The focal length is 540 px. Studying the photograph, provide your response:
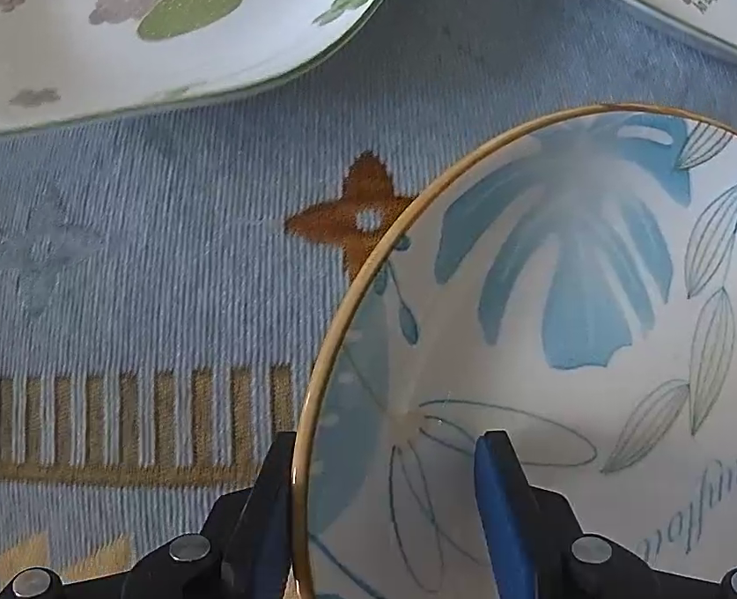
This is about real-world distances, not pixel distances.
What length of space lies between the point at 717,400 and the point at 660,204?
6.1cm

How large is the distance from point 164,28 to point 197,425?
0.148 m

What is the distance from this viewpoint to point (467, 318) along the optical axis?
0.124 m

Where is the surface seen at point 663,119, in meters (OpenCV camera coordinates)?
(0.079, -0.049, 0.124)

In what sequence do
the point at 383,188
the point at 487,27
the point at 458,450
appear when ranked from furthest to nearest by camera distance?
1. the point at 487,27
2. the point at 383,188
3. the point at 458,450

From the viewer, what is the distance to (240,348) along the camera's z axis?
16.1 centimetres

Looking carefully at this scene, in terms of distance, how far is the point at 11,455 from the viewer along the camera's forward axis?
0.147 m

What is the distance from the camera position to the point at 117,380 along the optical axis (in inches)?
6.15

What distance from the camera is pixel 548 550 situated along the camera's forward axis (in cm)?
7.5

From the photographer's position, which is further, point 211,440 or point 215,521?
point 211,440

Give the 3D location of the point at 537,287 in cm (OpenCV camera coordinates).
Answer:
(4.2, -0.3, 12.9)

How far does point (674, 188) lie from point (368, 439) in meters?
0.106

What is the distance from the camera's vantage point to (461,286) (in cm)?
12.2

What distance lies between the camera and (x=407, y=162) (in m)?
0.178

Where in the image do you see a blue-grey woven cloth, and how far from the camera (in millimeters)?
(128, 267), 165 millimeters

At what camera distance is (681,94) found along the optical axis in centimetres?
19.5

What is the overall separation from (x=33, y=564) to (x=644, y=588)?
0.576 feet

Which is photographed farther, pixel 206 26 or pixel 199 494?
pixel 206 26
